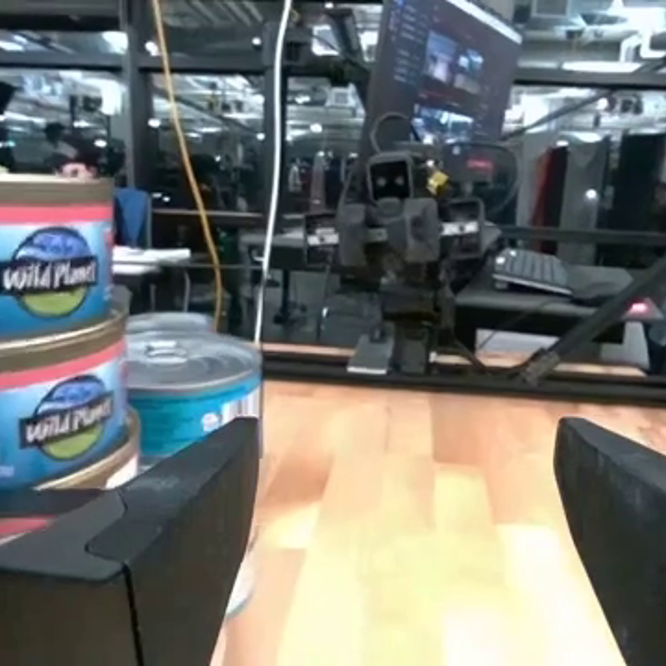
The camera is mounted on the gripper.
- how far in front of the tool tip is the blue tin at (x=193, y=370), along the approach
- 152 mm forward.
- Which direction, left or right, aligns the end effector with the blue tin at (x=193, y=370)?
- Left, as far as I can tell.
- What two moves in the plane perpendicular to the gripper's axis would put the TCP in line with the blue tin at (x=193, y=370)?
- Move 84 mm left and 51 mm down.
